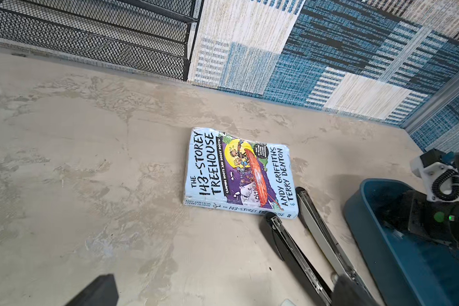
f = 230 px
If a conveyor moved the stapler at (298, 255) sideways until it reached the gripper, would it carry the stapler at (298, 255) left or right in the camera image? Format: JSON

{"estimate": "left"}

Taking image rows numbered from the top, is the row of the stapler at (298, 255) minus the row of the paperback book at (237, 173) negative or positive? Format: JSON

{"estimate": "positive"}

